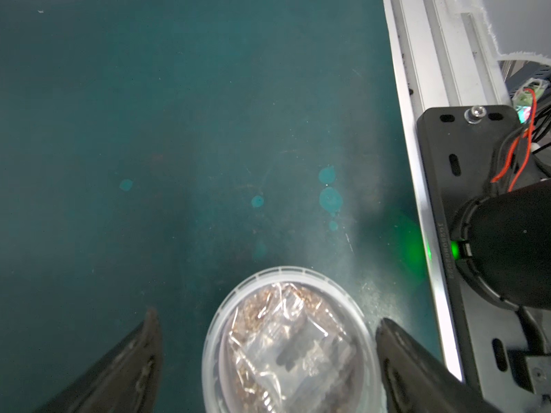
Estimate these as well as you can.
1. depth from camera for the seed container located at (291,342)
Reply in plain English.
The seed container located at (291,342) is at a depth of 9.2 cm.
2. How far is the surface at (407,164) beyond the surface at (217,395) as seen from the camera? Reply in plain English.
The camera's distance to the surface at (407,164) is greater than its distance to the surface at (217,395) by 8.8 cm.
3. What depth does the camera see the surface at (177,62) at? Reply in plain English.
The distance from the camera to the surface at (177,62) comes out to 20.1 cm.
